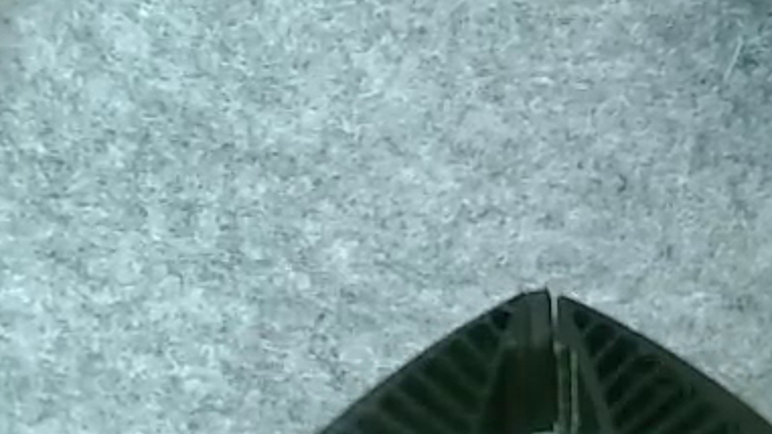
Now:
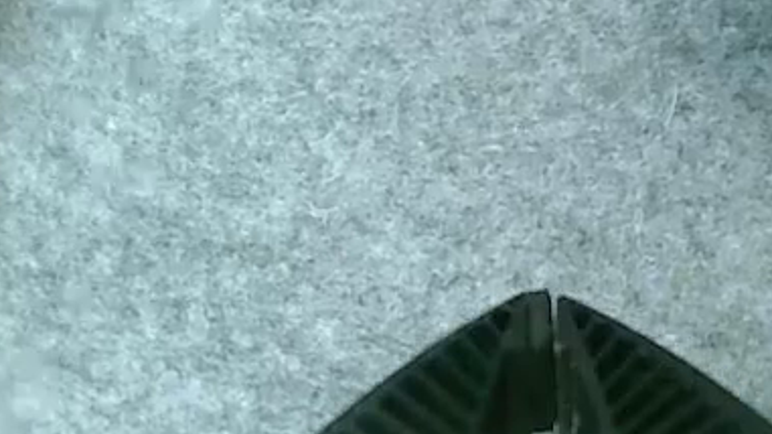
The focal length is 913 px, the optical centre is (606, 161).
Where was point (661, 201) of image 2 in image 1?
[709, 155]
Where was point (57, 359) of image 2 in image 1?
[53, 252]
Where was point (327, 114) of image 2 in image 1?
[374, 27]
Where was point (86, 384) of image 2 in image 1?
[80, 280]
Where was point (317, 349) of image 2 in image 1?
[329, 270]
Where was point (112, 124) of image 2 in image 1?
[144, 12]
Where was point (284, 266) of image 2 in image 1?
[307, 180]
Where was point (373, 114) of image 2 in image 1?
[423, 32]
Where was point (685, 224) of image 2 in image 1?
[730, 180]
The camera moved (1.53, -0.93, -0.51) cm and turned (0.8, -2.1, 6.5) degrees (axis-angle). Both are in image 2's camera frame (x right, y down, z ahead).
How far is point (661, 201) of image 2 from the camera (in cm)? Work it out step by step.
Same point in image 1: (709, 155)
Lens distortion: small
Corrected for the turn = (709, 155) rotated by (-0.8, 2.1, -6.5) degrees = (742, 154)
Shift in x = 742 - 661 = 81 px
Pixels from centre = 742 - 606 = 136 px
Depth = (focal length * move right - pixels from centre * move ahead) / shift = (913 * 1.53 - 136 * (-0.51)) / 81 = (1396.89 - (-69.36)) / 81 = 1466.25 / 81 = 18.1 cm
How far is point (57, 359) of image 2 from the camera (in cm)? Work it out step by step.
Same point in image 1: (53, 252)
Lens distortion: small
Corrected for the turn = (53, 252) rotated by (-0.8, 2.1, -6.5) degrees = (111, 322)
Shift in x = 111 - 57 = 54 px
Pixels from centre = 111 - 606 = -495 px
Depth = (focal length * move right - pixels from centre * move ahead) / shift = (913 * 1.53 - (-495) * (-0.51)) / 54 = (1396.89 - 252.45) / 54 = 1144.44 / 54 = 21.2 cm
